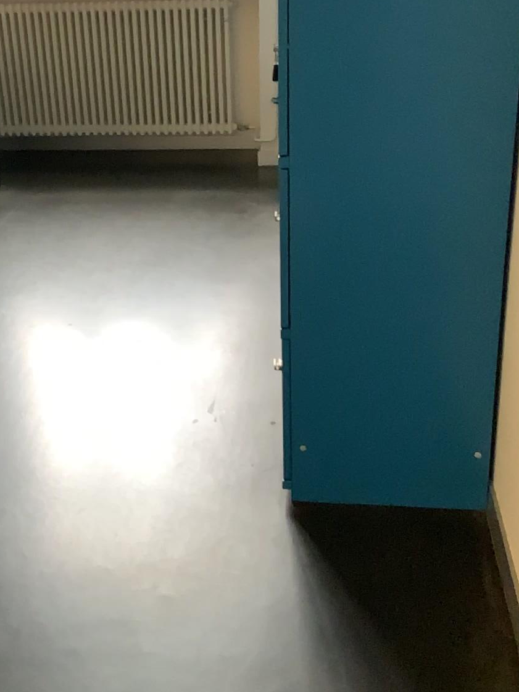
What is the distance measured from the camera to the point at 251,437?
2.85 metres

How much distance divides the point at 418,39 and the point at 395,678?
128cm

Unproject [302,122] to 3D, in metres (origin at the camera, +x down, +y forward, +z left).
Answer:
(-0.48, 2.10, -0.09)

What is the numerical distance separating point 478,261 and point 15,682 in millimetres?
1313

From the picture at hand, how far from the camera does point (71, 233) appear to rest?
14.2 ft

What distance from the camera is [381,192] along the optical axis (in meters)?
2.17

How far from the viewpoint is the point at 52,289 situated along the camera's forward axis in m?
3.79

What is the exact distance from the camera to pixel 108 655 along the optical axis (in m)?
2.07

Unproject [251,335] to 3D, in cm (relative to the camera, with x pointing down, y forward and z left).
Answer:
(-4, 343, 3)

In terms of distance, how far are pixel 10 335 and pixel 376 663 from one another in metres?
1.88

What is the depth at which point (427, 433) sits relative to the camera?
95.9 inches

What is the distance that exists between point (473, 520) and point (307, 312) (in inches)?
26.3

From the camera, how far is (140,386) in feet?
10.2

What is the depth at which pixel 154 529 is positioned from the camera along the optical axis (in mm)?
2451

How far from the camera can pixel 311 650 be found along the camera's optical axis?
6.86 feet

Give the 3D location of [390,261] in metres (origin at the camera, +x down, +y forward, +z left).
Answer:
(-0.19, 2.24, -0.30)
